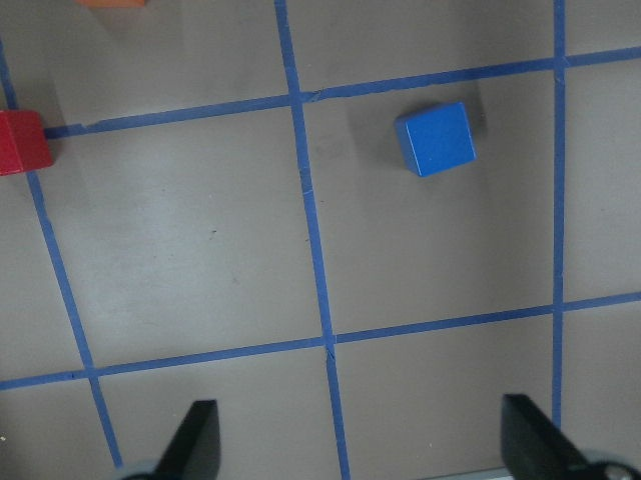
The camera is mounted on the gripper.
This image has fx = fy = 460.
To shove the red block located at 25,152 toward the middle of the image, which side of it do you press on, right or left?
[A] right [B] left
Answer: B
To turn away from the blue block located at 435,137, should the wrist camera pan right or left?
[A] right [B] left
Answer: B
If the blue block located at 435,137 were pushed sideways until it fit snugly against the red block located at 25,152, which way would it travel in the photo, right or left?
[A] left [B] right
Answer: A
